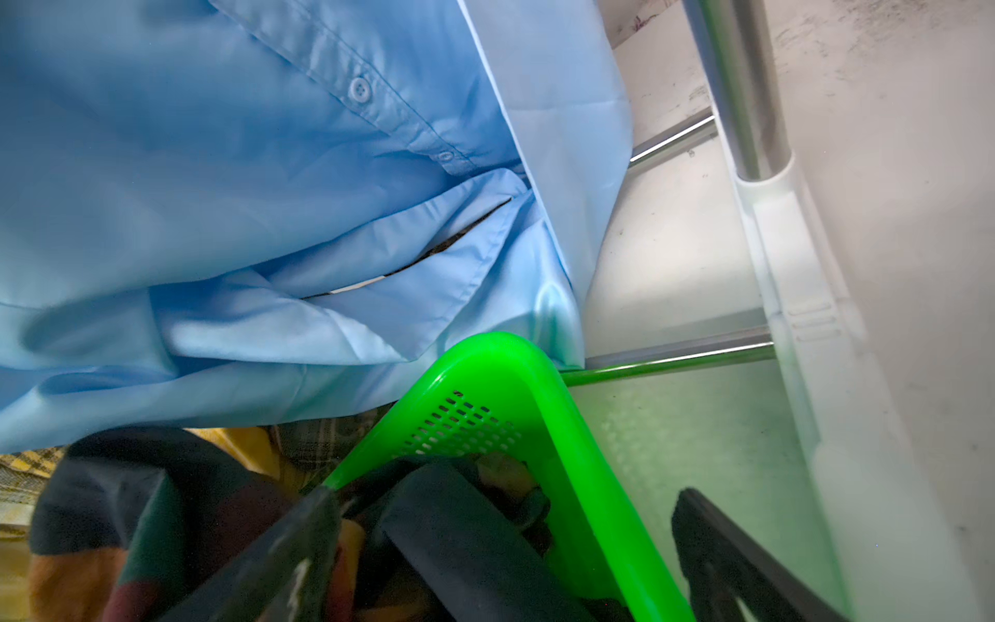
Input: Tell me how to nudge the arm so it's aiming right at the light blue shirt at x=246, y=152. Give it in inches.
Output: left 5 in / up 3 in
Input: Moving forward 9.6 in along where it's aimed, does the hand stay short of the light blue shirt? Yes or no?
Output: no
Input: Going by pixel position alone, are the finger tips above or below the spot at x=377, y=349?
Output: below
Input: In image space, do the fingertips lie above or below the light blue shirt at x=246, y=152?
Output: below
